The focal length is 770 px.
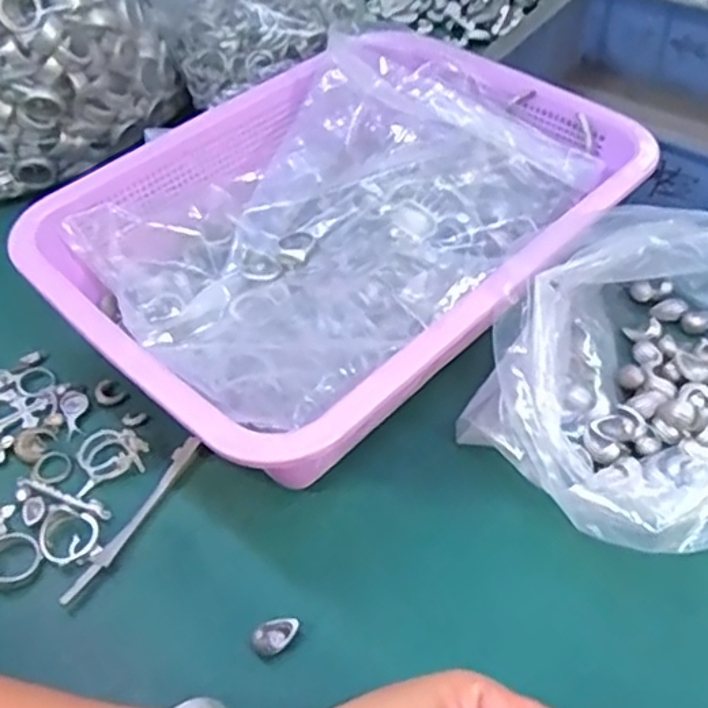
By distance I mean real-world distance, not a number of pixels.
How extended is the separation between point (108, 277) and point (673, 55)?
1.441ft

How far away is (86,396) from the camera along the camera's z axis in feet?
1.38

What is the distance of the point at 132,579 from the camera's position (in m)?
0.35

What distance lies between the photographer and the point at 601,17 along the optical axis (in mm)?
581

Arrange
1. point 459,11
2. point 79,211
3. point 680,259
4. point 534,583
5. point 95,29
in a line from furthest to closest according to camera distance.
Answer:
point 459,11 → point 95,29 → point 79,211 → point 534,583 → point 680,259

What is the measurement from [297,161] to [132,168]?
9.7cm

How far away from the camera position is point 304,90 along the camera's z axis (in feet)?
1.58

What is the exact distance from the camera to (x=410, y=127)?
0.44m

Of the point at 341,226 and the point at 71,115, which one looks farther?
the point at 71,115

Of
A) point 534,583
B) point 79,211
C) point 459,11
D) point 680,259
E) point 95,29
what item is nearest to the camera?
point 680,259

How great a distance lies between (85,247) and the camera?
41.4cm

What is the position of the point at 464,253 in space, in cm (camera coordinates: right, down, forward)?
(6.1, -5.5, 42.4)

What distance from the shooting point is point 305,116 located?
1.566 feet

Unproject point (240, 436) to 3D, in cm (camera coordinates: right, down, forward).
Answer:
(-4.5, 3.2, 30.8)

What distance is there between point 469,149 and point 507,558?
0.753 feet

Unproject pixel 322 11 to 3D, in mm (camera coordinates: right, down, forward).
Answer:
(-23, -246, 546)

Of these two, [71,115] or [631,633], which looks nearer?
[631,633]

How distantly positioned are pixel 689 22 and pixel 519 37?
131 mm

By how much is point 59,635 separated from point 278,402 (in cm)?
14.1

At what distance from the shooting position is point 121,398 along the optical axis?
420 mm

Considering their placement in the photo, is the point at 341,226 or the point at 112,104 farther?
the point at 112,104

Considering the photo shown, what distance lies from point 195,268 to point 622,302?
24.9 centimetres

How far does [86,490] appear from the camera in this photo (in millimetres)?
382
